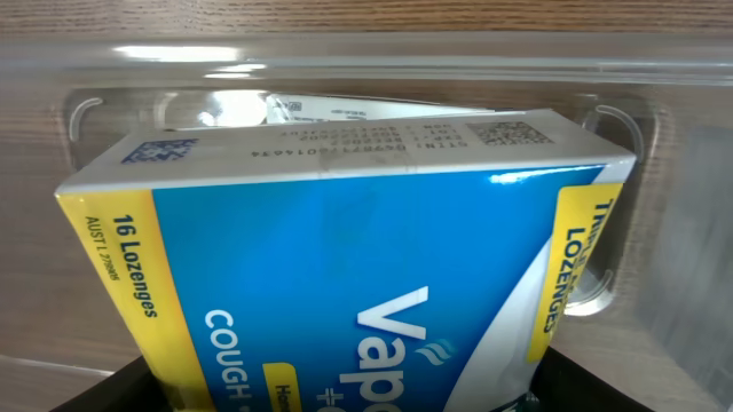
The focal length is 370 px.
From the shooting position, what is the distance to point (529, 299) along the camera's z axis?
0.208 feet

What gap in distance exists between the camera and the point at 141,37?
178mm

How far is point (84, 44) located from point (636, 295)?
30.2 cm

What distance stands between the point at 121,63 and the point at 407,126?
0.182m

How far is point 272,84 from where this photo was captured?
176 mm

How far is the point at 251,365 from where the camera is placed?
65 mm

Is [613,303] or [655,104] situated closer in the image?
[655,104]

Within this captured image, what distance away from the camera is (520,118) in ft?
0.220

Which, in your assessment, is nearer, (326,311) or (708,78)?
(326,311)

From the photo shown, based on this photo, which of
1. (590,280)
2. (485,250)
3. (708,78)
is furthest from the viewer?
(590,280)

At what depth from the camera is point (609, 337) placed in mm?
192

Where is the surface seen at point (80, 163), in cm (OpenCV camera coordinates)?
(-15.6, -2.3, 20.3)

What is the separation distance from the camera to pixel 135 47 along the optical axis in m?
0.179

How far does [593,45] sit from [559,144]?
13.0 centimetres

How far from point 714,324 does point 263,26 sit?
0.261 meters

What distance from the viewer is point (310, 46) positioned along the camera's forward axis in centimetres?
16.9

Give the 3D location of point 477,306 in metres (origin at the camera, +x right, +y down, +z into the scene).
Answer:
(0.019, 0.017, 0.063)

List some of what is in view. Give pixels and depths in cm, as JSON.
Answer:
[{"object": "white box", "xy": [343, 109], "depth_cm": 17.3}]
